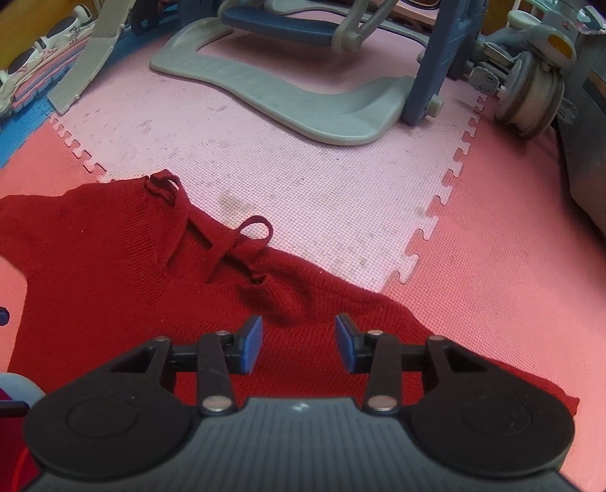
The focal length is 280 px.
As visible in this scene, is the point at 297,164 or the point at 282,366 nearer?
the point at 282,366

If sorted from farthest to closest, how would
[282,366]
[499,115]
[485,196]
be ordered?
1. [499,115]
2. [485,196]
3. [282,366]

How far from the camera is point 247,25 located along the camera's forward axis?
1.583ft

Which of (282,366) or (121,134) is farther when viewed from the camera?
(121,134)

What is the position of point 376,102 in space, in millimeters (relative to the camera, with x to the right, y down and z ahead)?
(133, -258, 427)

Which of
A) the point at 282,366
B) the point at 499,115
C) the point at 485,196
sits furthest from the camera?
the point at 499,115

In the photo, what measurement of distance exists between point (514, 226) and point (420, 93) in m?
0.28

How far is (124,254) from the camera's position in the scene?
0.33 metres

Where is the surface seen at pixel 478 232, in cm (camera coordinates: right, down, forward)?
(27.5, -2.6, 36.6)

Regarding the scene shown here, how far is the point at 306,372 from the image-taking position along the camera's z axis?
271 mm

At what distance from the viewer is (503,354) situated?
0.935 ft

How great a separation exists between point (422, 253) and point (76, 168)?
64.0 centimetres

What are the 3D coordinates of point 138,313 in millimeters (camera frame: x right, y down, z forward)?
(-200, 80, 294)

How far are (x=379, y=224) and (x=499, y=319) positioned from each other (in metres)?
0.22

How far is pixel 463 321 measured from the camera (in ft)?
1.01

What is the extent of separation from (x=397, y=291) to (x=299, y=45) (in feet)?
2.17

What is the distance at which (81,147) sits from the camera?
1.407 feet

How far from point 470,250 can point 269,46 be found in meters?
0.68

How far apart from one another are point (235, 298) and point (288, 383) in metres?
0.11

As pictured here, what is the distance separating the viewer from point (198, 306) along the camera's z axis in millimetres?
300

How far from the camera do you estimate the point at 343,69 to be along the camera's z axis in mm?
542

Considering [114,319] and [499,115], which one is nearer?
[114,319]

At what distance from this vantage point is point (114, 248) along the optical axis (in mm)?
328
